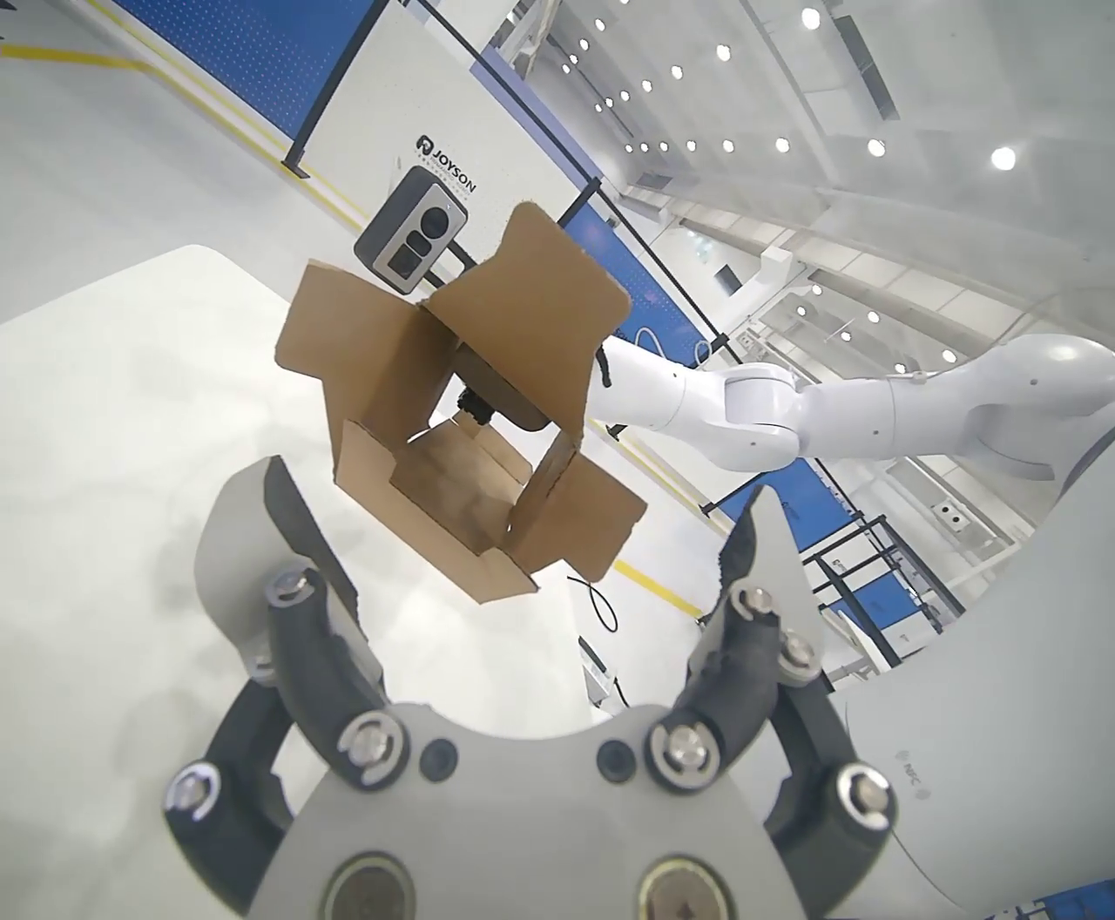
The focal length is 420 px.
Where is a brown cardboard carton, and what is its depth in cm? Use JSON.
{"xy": [520, 327], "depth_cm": 12.1}
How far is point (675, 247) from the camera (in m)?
5.761
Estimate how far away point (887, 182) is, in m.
3.847
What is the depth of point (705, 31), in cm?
398.5
